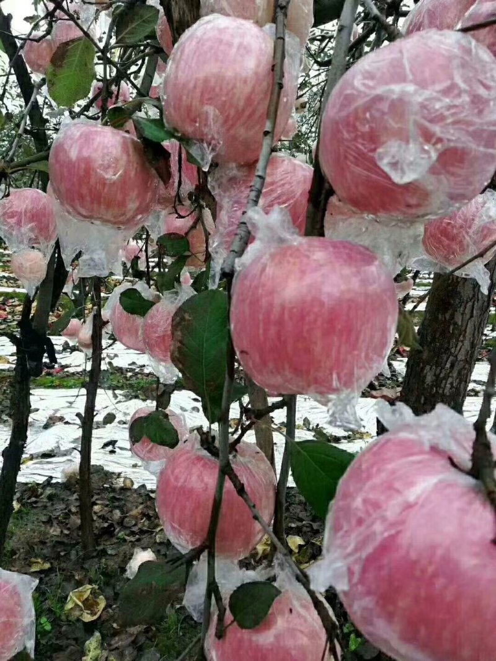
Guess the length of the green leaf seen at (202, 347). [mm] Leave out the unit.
79
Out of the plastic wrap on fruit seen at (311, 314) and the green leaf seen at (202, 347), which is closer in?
plastic wrap on fruit
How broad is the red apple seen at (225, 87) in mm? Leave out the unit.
79
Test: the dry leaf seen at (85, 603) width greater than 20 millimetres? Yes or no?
Yes.
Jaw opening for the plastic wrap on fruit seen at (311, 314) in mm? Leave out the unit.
82
